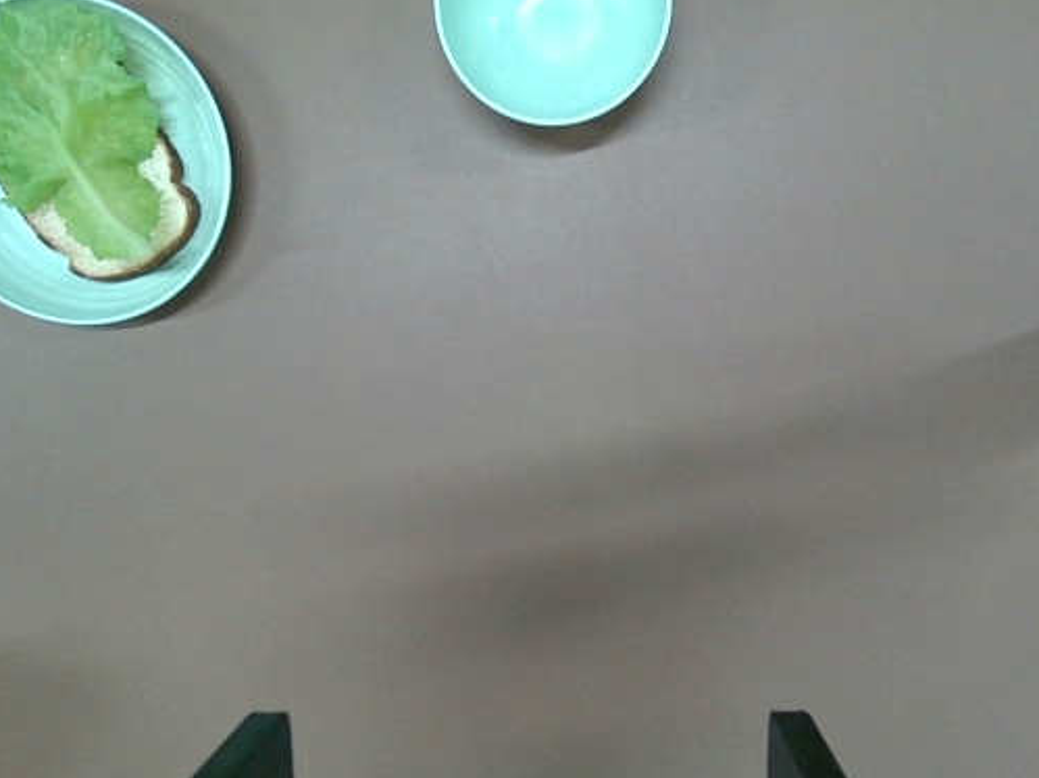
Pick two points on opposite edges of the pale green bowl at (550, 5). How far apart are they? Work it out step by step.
True size ≈ 13.3 cm
Edge pixels: (438, 21), (669, 21)
Apparent size = 669 − 438 = 231 px
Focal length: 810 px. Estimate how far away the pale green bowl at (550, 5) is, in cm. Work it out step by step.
Depth = focal length × true size ÷ apparent size = 810 × 13.3 ÷ 231 = 46.6 cm
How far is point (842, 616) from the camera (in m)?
0.57
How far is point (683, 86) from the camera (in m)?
0.50
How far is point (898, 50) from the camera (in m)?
0.50
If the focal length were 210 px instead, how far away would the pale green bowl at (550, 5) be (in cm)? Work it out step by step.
Depth = focal length × true size ÷ apparent size = 210 × 13.3 ÷ 231 = 12.1 cm
